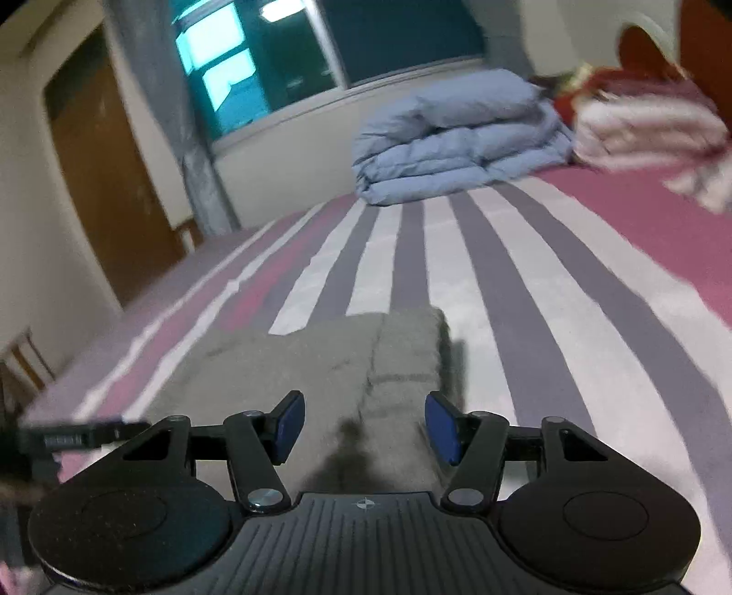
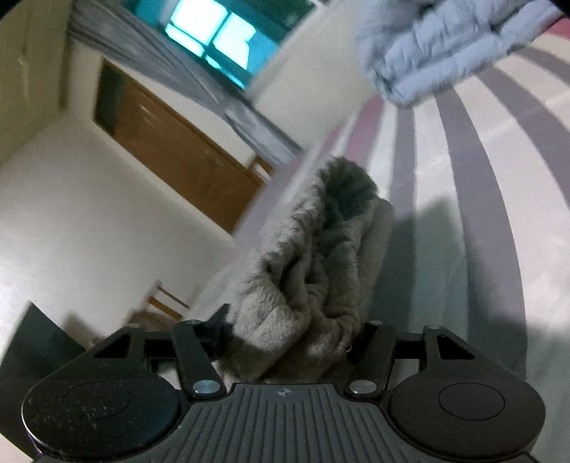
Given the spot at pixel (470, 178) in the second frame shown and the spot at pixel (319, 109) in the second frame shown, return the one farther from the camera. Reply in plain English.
The spot at pixel (319, 109) in the second frame shown, by depth.

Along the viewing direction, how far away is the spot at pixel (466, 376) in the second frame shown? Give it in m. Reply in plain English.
Roughly 0.05 m from the viewpoint.

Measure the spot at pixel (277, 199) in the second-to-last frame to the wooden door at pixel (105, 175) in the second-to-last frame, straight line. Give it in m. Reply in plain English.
Roughly 1.24 m in a straight line.

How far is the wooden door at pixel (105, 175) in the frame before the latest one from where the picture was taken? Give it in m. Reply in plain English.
That's 1.55 m.

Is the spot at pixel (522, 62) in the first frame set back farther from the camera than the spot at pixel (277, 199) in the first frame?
no

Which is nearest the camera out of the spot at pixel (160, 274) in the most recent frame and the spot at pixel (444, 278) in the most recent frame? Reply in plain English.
the spot at pixel (444, 278) in the most recent frame

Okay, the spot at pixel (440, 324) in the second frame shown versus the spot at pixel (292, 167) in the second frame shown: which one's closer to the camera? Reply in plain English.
The spot at pixel (440, 324) in the second frame shown is closest.

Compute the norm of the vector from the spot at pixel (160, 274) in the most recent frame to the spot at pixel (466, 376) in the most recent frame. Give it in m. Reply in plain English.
2.42 m

